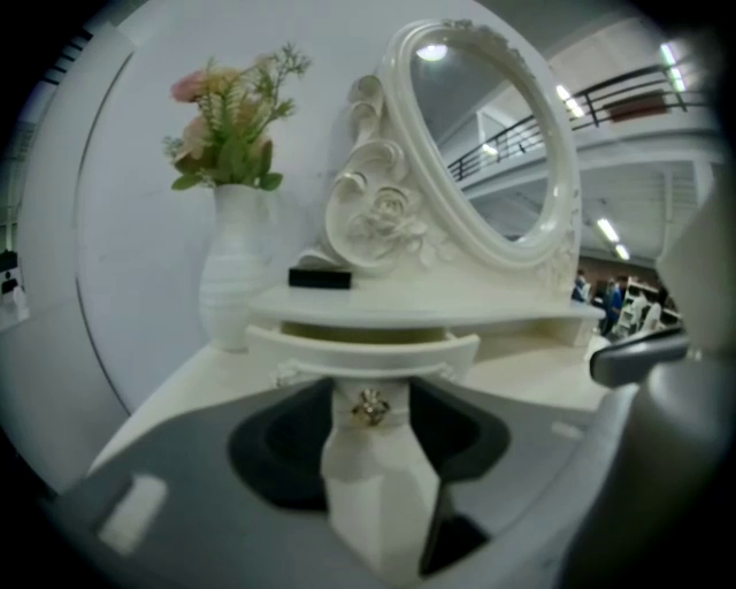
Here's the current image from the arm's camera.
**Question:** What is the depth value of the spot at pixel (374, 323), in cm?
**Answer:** roughly 12.1 cm

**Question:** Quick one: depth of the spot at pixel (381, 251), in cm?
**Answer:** roughly 23.3 cm

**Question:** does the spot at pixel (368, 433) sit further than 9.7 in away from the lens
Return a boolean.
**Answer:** false

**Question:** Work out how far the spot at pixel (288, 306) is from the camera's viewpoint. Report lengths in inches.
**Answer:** roughly 4.7 in

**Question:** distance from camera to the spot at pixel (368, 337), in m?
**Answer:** roughly 0.126 m

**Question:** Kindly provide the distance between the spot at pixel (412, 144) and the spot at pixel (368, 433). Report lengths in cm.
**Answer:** roughly 32.2 cm

